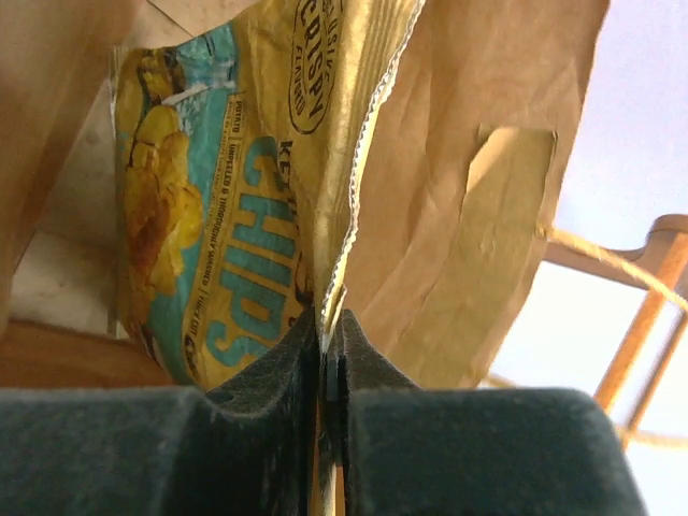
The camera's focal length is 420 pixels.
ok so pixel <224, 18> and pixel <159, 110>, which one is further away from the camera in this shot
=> Pixel <224, 18>.
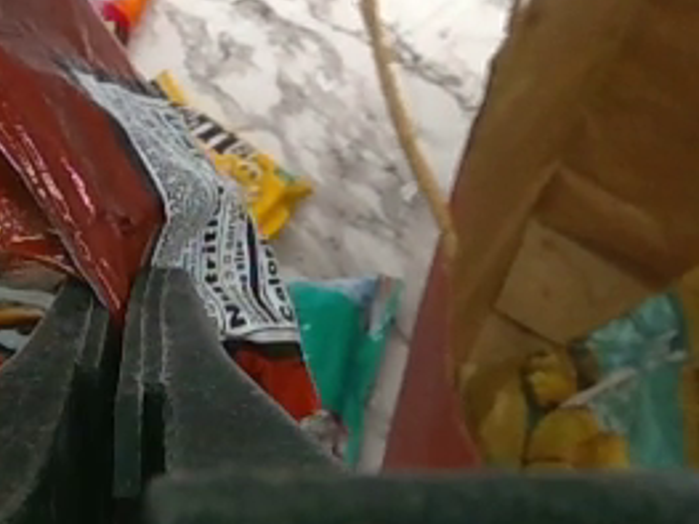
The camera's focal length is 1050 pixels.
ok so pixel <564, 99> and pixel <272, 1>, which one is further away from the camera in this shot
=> Pixel <272, 1>.
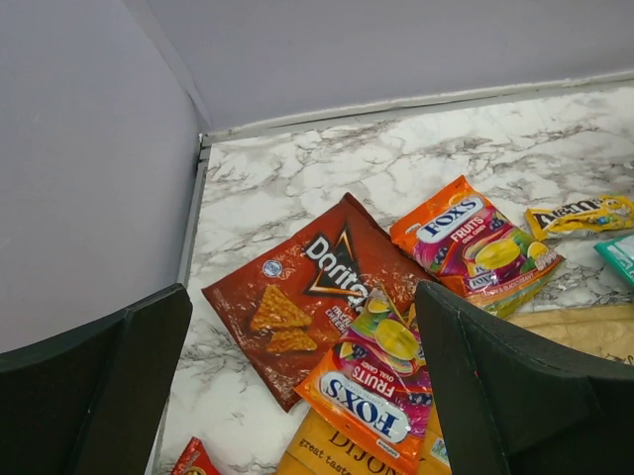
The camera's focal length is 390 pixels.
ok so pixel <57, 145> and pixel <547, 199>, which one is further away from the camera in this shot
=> Pixel <547, 199>.
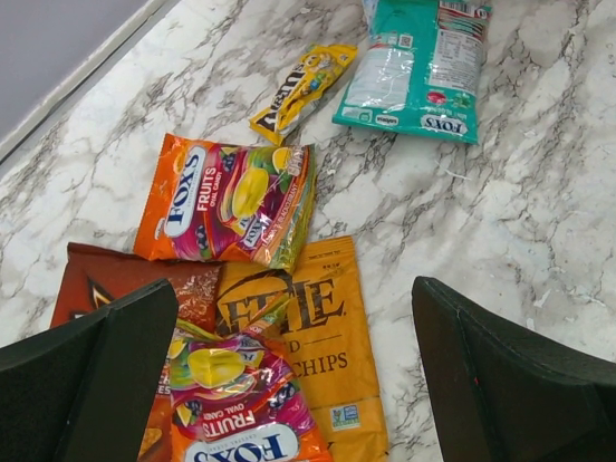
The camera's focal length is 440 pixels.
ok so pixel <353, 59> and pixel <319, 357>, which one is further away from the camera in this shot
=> Pixel <353, 59>.
